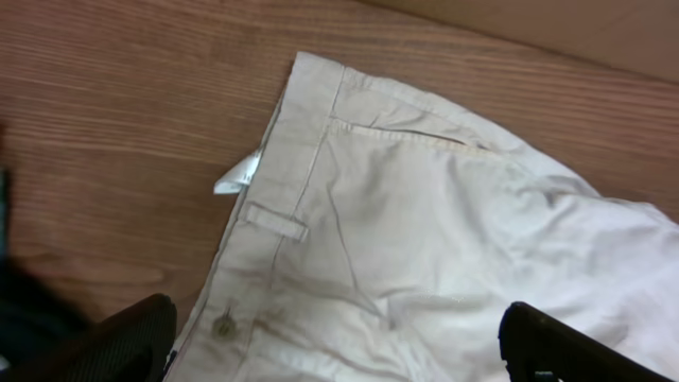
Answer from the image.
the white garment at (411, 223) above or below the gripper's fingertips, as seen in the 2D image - above
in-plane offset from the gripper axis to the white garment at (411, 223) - right by 60 mm and down by 82 mm
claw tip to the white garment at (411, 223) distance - 211 mm
